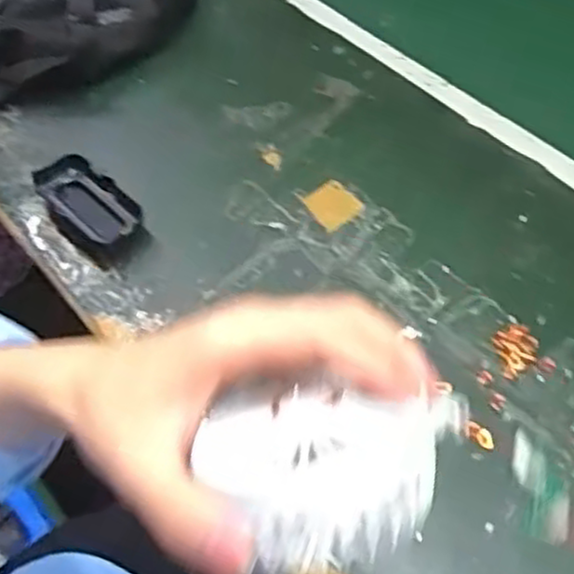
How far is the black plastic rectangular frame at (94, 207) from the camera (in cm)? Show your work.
Endpoints: (44, 167), (131, 236)
Physical span ≈ 10.0 cm
Span in the image = sqrt((131 - 44)^2 + (236 - 167)^2) = 111 px
Focal length ≈ 740 px
Depth = focal length * physical span / span in the image = 740 * 10.0 / 111 = 66.7 cm
